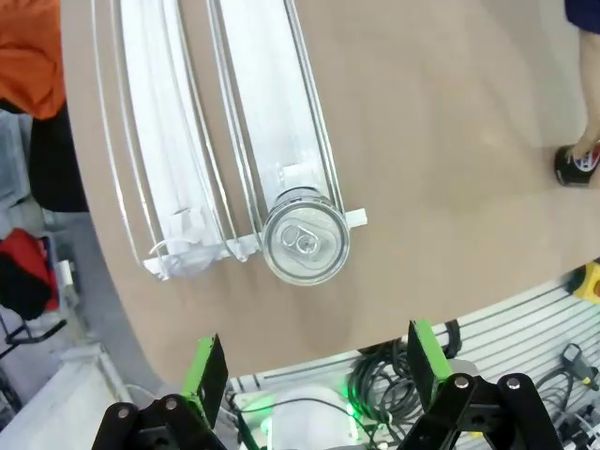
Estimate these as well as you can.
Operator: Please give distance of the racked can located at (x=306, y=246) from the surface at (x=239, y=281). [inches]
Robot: Around 7.1 inches, point to point.
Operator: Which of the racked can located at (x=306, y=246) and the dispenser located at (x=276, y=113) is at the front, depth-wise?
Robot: The racked can, I think.
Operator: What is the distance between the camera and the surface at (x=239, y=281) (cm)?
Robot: That's 36.9 centimeters.
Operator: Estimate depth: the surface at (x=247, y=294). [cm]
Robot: I'd say 37.3 centimeters.
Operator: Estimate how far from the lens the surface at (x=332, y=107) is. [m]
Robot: Depth: 0.333 meters.
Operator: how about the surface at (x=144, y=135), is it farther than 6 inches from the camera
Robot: yes
